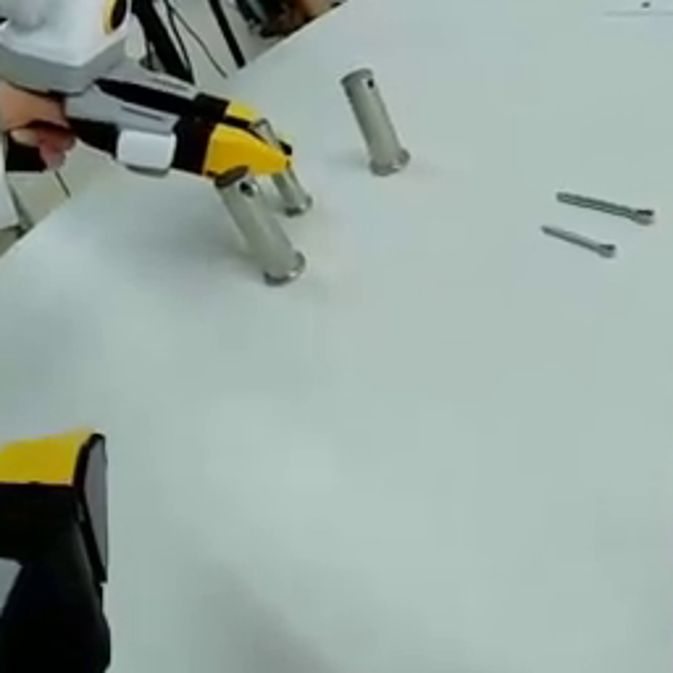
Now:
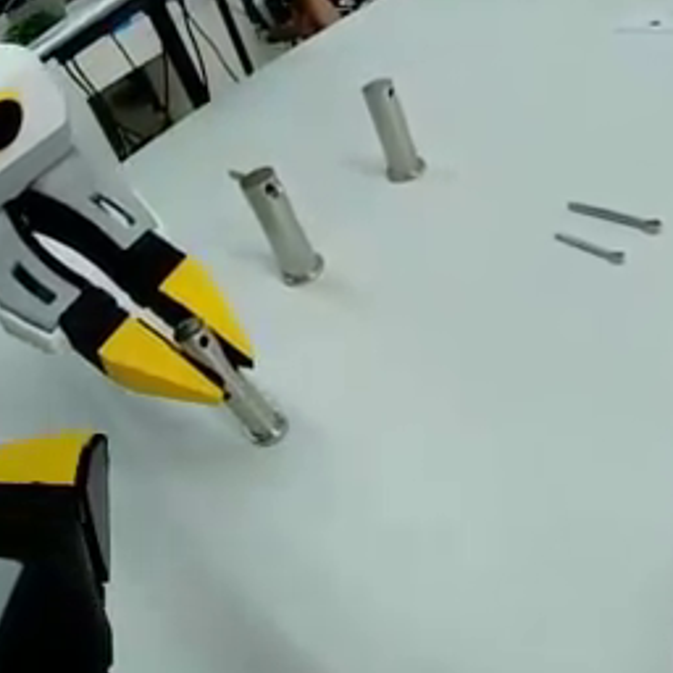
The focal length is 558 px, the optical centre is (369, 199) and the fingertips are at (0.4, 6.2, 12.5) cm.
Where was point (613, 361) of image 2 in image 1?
[604, 358]
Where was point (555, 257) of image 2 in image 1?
[544, 250]
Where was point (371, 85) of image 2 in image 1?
[351, 76]
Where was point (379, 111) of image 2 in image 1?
[360, 103]
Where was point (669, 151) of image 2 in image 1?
[661, 136]
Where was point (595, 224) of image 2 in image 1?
[585, 215]
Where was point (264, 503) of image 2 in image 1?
[254, 504]
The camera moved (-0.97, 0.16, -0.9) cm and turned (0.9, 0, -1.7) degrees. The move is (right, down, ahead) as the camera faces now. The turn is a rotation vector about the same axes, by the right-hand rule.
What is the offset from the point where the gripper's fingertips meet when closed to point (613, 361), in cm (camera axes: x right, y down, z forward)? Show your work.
In image 1: (604, 358)
Lens distortion: too large to triangulate
Depth by eye ≈ 19.6 cm
Right of the camera ≈ 9.5 cm
Down from the camera ≈ 6.3 cm
Offset = (right, down, depth) - fingertips = (9.5, 6.3, 19.6) - (0.4, 6.2, 12.5) = (9.1, 0.1, 7.1) cm
Between the fingers? no
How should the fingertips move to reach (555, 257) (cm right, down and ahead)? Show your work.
In image 1: (544, 250)
Lens distortion: too large to triangulate
Depth by eye ≈ 25.6 cm
Right of the camera ≈ 8.9 cm
Down from the camera ≈ 2.8 cm
Offset = (right, down, depth) - fingertips = (8.9, 2.8, 25.6) - (0.4, 6.2, 12.5) = (8.5, -3.4, 13.1) cm
Between the fingers? no
